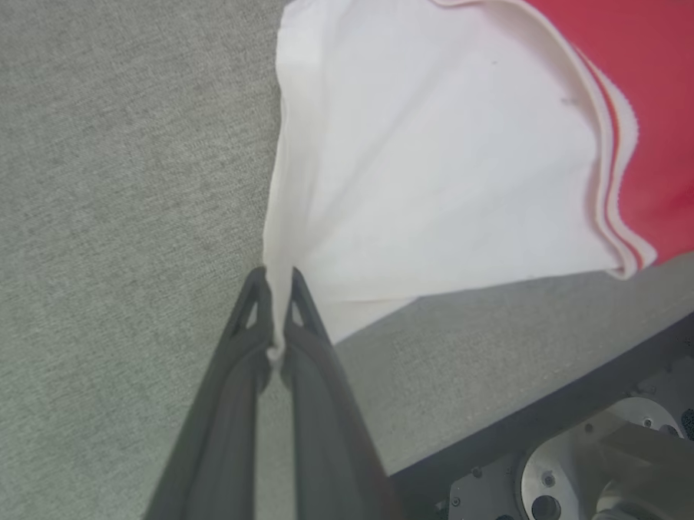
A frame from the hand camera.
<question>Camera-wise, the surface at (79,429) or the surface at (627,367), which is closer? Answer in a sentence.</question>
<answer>I'd say the surface at (79,429).</answer>
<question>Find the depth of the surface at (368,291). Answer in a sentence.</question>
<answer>It's 0.15 meters away.</answer>
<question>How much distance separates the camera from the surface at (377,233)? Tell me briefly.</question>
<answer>Close to 0.15 meters.</answer>
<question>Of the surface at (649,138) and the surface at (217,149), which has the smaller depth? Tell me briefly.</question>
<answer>The surface at (217,149).</answer>
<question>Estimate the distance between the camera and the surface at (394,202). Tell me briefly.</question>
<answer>Looks like 0.15 meters.</answer>
